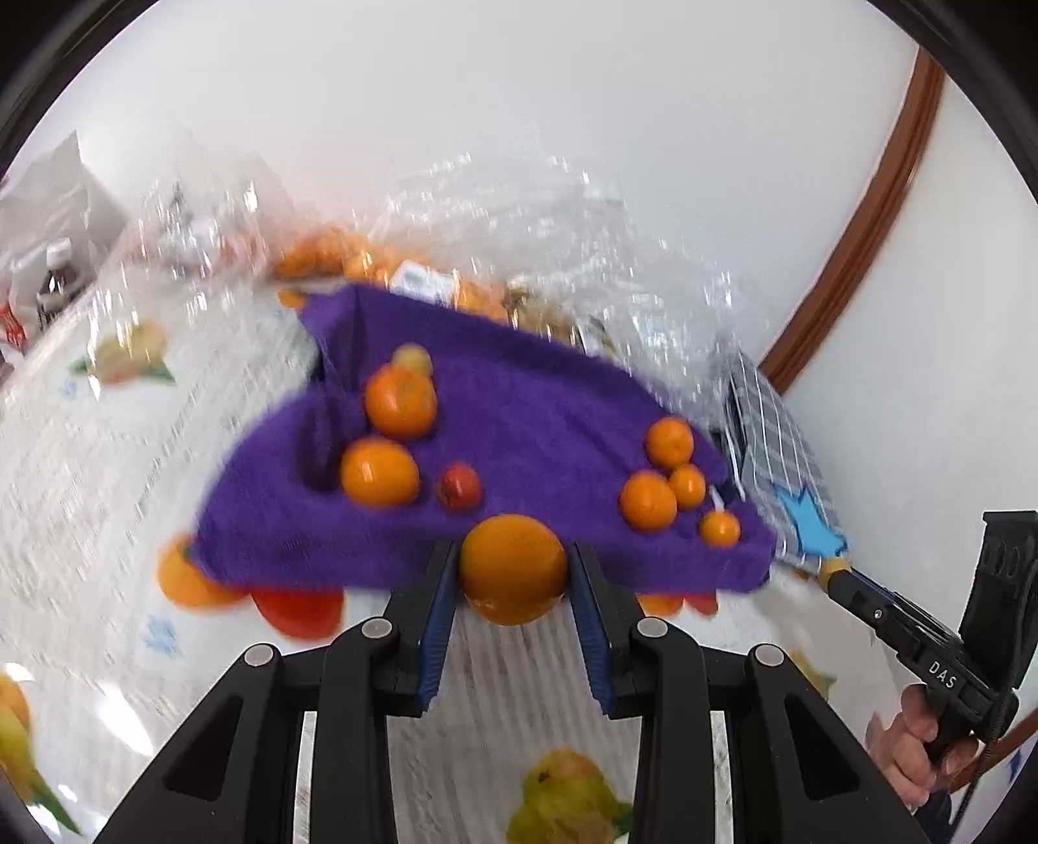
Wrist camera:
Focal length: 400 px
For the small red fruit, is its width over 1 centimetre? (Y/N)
Y

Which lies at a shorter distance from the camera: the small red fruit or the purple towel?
small red fruit

